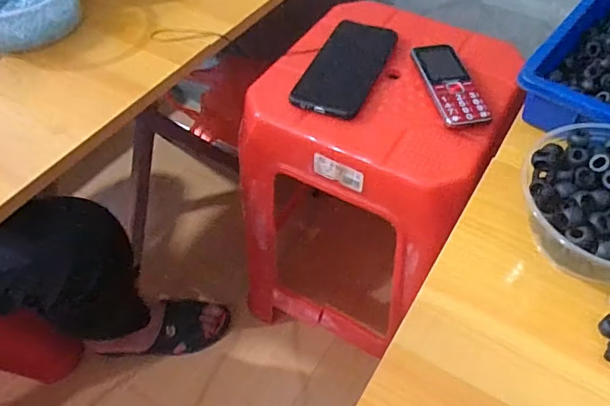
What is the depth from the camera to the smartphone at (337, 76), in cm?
56.5
